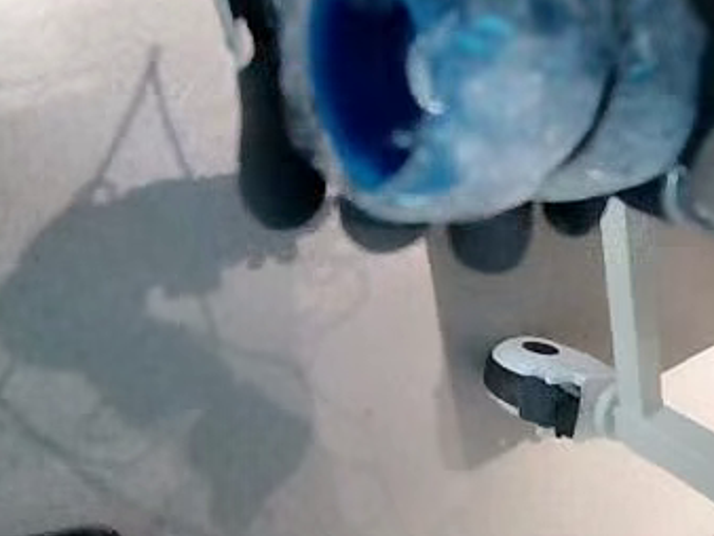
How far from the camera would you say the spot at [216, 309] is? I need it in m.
0.617
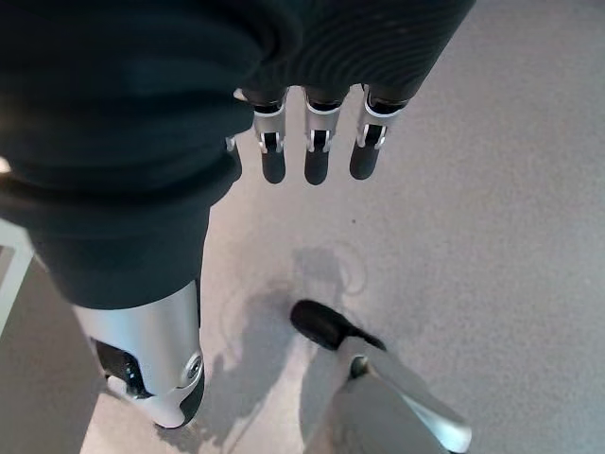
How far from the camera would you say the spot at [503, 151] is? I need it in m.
0.625
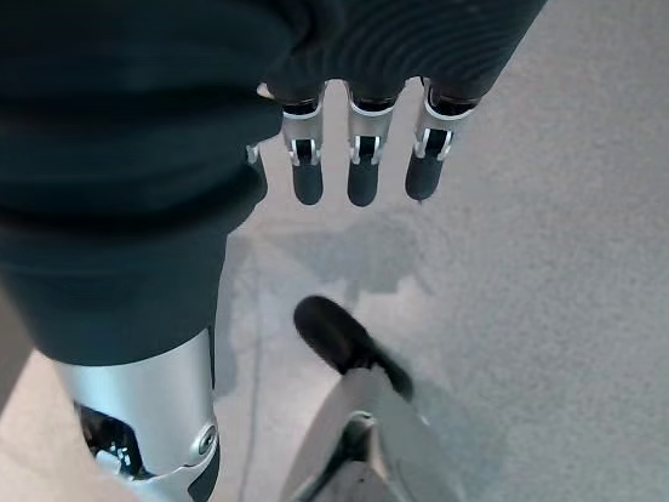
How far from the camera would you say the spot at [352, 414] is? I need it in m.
0.210
